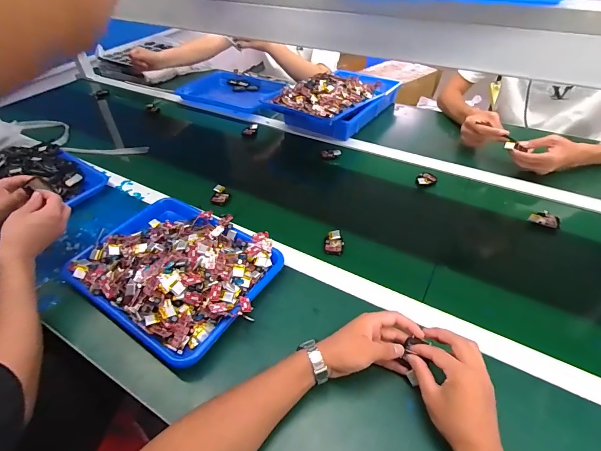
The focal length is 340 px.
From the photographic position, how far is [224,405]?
15.75 inches

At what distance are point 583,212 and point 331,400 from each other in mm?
972

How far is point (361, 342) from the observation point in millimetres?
435

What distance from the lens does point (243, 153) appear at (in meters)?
1.336

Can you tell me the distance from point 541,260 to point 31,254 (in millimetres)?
1327

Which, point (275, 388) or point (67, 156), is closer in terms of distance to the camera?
point (275, 388)

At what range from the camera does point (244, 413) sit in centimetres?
39.9

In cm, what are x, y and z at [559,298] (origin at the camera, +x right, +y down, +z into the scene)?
(81.3, 23.0, 106.8)

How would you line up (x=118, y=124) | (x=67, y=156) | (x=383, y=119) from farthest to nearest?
(x=118, y=124) → (x=383, y=119) → (x=67, y=156)

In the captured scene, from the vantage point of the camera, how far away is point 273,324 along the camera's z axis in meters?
0.519

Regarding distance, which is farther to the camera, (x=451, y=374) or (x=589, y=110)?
(x=589, y=110)

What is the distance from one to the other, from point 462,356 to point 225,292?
33.8 centimetres

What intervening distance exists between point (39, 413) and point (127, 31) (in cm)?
136.7

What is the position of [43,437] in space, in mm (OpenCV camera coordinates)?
(-380, 314, 504)

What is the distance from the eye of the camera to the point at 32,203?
1.877 feet

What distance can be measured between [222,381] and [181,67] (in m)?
1.123

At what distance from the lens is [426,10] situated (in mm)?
328

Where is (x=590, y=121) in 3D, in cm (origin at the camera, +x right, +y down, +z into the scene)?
(76.0, -27.3, 89.2)

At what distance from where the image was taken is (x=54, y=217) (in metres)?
0.578

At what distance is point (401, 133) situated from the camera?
105.5 centimetres

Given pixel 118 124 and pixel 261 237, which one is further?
pixel 118 124

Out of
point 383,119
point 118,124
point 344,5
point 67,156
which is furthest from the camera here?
point 118,124

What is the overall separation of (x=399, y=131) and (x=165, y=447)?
98.1 centimetres
